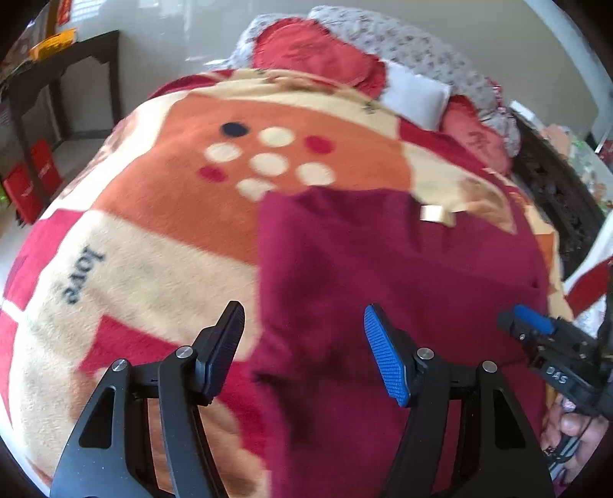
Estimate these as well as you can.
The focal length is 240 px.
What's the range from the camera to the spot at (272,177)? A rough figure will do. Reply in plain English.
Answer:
Along the camera's viewing axis, the spot at (272,177) is 0.24 metres out.
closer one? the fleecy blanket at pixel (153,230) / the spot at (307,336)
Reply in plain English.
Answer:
Out of the fleecy blanket at pixel (153,230) and the spot at (307,336), closest to the camera is the spot at (307,336).
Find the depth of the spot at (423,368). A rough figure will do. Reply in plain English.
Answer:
The depth of the spot at (423,368) is 0.07 metres.
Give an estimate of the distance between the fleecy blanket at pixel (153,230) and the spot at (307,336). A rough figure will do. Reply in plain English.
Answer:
Between the fleecy blanket at pixel (153,230) and the spot at (307,336), the distance is 0.15 metres.
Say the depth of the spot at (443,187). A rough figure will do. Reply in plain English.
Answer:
The spot at (443,187) appears at a camera distance of 0.27 metres.
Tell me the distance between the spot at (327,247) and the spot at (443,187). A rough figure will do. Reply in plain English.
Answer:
Between the spot at (327,247) and the spot at (443,187), the distance is 0.21 metres.
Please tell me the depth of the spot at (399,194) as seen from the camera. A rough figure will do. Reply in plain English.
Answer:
The camera's distance to the spot at (399,194) comes out to 0.24 metres.
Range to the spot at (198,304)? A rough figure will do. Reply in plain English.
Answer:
From the lens, the spot at (198,304) is about 0.16 metres away.
